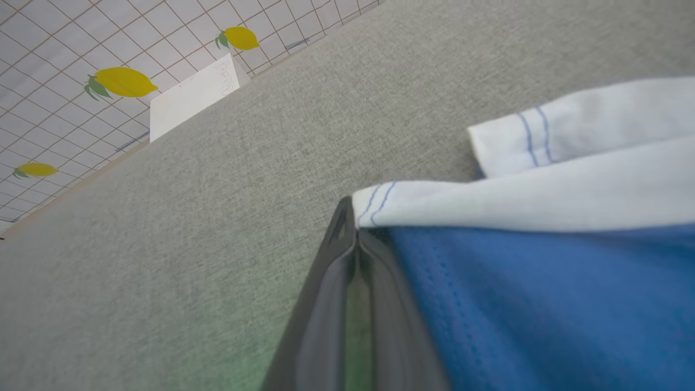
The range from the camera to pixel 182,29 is 52.4 centimetres.
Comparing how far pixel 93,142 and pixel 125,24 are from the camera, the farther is pixel 93,142.
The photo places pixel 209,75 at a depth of 52.8 centimetres.
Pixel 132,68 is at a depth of 54.7 centimetres.
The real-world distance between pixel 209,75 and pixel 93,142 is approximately 40.2 centimetres.
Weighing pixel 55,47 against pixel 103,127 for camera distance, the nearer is pixel 55,47.
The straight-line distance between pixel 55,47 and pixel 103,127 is 21.0 centimetres.
